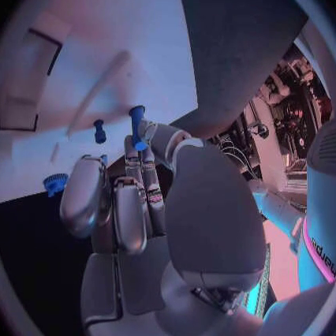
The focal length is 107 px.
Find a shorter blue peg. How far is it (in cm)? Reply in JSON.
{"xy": [99, 131], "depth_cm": 10.3}
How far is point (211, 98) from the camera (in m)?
0.193
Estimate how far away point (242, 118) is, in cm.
51.3
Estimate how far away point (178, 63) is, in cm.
9.2
